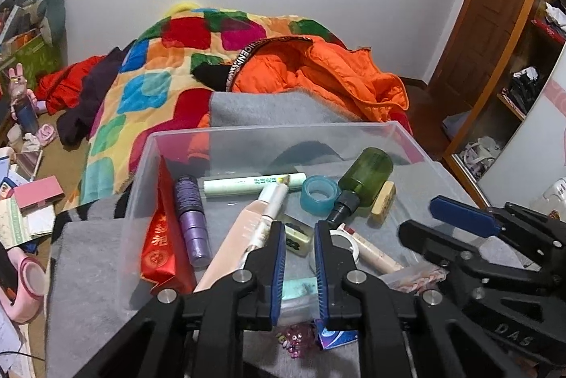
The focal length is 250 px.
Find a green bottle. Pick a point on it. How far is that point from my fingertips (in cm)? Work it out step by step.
Where the fingertips would meet: at (302, 231), depth ≈ 13.1 cm
Green bottle: at (361, 183), depth ≈ 23.3 cm
Ahead = object depth − fingertip depth = 23.3 − 13.1 = 10.2 cm
Right of the fingertips ≈ 5.7 cm
Down from the fingertips ≈ -1.8 cm
Total distance = √(ahead² + right² + down²) = √(10.2² + 5.7² + (-1.8)²) = 11.8 cm
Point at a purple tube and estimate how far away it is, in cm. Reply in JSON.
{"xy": [189, 208], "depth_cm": 19.9}
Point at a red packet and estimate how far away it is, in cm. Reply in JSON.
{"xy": [165, 259], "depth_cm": 13.0}
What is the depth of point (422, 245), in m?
0.130
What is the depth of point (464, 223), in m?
0.148
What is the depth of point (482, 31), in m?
1.442
